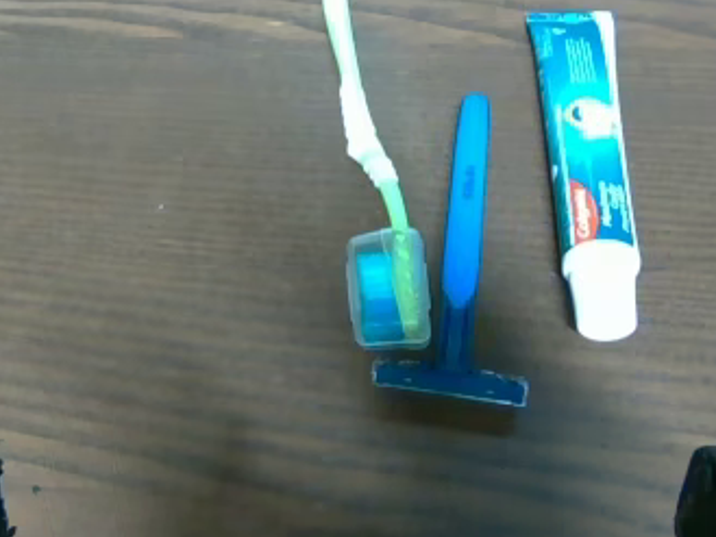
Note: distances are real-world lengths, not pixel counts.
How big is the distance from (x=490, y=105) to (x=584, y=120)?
4.0 centimetres

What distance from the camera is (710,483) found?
0.091m

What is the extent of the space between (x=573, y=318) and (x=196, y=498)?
0.396ft

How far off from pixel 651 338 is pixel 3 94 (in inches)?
9.85

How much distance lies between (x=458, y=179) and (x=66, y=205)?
0.443 feet

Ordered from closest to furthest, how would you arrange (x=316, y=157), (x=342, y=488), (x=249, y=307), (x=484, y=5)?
(x=342, y=488) < (x=249, y=307) < (x=316, y=157) < (x=484, y=5)

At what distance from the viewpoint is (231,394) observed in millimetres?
205

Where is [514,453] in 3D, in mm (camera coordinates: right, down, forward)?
(42, 50, 196)

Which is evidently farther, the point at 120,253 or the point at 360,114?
the point at 360,114

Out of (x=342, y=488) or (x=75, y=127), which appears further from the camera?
(x=75, y=127)

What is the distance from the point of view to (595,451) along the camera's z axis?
0.196 metres

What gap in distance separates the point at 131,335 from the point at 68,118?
3.92 inches

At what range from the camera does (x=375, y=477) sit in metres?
0.193

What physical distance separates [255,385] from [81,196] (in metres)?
0.097

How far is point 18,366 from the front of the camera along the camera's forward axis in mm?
211

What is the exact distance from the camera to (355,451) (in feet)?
0.645

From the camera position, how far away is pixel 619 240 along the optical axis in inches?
8.10

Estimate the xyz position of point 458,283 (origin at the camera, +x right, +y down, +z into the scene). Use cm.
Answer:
(2.9, 0.4, 21.2)

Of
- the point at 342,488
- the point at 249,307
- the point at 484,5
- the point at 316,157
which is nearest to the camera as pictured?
the point at 342,488

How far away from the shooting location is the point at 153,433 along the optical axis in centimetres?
20.0

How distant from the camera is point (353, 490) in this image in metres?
0.191

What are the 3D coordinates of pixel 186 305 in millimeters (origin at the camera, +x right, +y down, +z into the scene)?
(-54, 12, 221)
